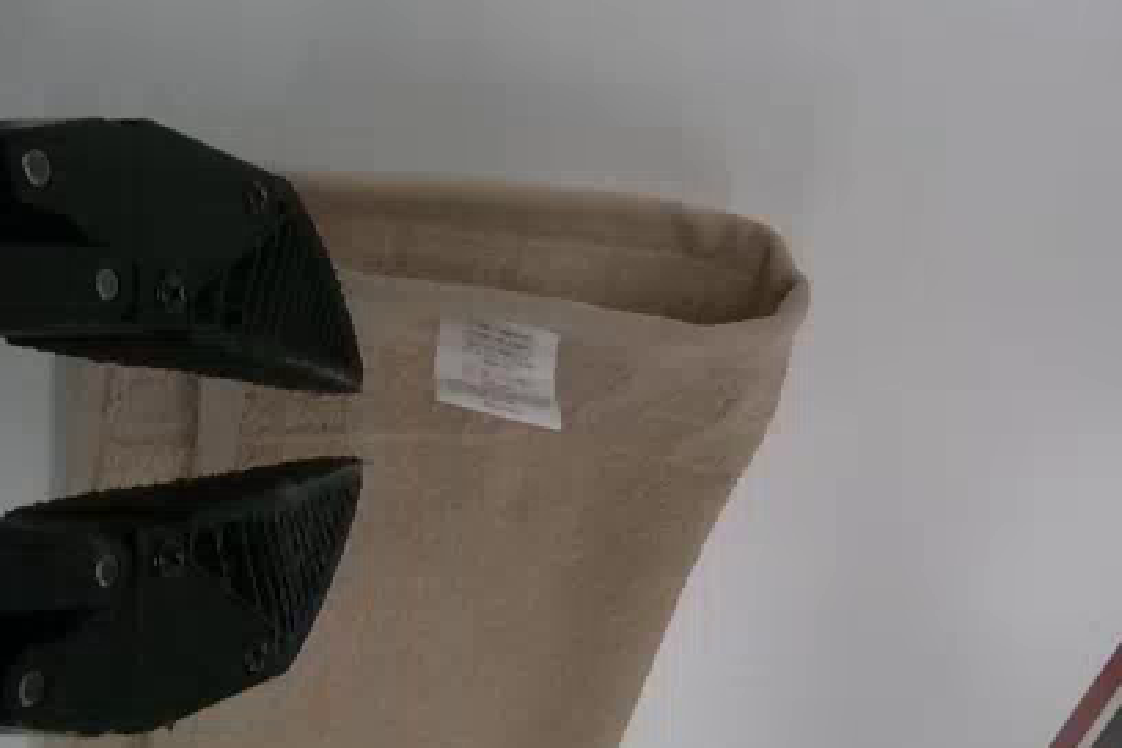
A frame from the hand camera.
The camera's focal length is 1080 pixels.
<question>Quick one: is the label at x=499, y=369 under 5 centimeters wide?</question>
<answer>yes</answer>
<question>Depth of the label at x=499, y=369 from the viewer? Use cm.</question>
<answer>approximately 26.1 centimeters</answer>
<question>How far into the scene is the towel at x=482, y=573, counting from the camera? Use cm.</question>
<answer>approximately 31.2 centimeters</answer>
